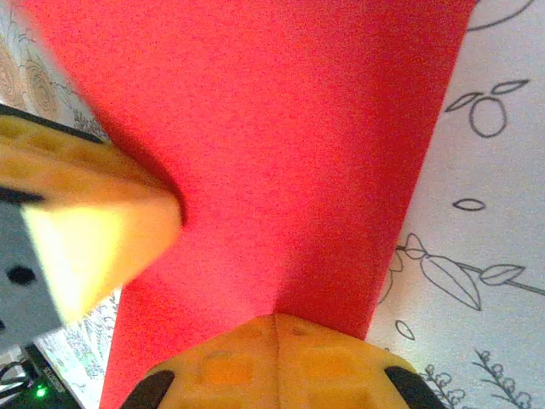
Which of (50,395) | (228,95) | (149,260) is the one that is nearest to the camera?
(228,95)

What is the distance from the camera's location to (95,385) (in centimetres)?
27.1

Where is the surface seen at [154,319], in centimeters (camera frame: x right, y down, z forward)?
(-5.0, 4.7, 13.6)

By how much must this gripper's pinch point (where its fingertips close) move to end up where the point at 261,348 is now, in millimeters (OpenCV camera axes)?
(-4, -5, -22)

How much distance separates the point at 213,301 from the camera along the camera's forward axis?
10.7 centimetres

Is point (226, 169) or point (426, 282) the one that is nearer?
point (426, 282)

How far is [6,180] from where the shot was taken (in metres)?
0.074

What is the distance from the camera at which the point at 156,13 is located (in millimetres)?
81

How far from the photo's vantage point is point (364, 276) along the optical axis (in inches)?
2.73

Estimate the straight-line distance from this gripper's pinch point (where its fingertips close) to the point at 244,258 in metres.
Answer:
0.023

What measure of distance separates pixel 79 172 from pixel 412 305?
87 mm

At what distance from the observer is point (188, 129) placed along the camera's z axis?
0.289 ft

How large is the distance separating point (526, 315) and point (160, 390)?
0.203ft

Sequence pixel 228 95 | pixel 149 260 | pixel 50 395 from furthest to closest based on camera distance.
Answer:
pixel 50 395, pixel 149 260, pixel 228 95

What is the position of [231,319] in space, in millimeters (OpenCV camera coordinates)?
(-14, 36, 104)

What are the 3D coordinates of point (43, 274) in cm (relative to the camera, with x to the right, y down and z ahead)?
(-5.4, 1.6, 7.6)

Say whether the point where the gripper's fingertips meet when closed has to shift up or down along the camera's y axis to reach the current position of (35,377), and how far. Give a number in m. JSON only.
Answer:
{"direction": "down", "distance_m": 0.167}

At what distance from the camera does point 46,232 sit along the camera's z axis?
7.2 centimetres

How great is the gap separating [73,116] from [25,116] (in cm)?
2.7

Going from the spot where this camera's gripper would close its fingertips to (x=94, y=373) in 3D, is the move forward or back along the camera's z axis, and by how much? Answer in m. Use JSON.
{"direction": "forward", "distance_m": 0.165}

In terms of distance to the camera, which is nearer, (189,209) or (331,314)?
(331,314)

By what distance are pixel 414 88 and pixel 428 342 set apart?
0.048 m

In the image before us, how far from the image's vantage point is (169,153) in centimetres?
9.6

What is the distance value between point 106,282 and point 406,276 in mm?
74

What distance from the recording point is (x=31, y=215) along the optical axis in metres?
0.070

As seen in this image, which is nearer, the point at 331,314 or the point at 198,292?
the point at 331,314

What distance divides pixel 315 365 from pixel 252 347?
14 millimetres
